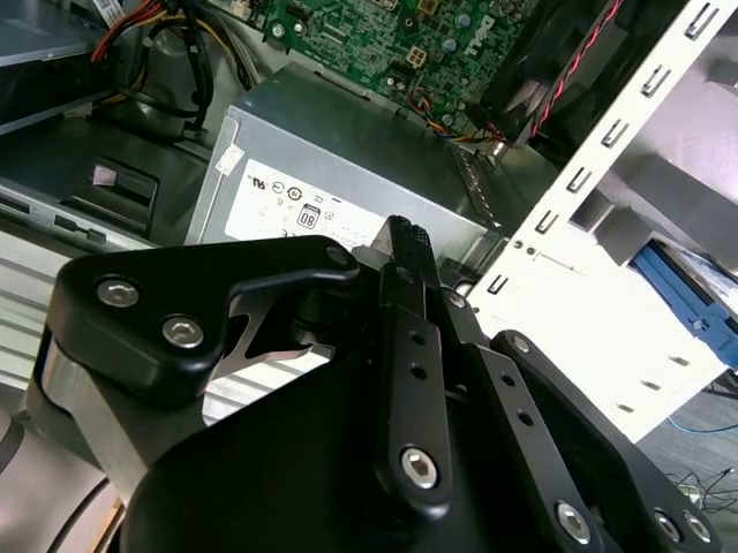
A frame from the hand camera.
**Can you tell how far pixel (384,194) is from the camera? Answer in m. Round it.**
0.21 m.

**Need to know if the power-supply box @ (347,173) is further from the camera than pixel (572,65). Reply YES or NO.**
YES.

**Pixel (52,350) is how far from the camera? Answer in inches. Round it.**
3 in.

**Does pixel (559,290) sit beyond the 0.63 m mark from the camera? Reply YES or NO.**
NO.

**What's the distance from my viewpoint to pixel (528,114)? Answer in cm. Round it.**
21 cm.

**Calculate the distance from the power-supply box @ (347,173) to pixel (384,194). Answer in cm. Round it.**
2 cm.

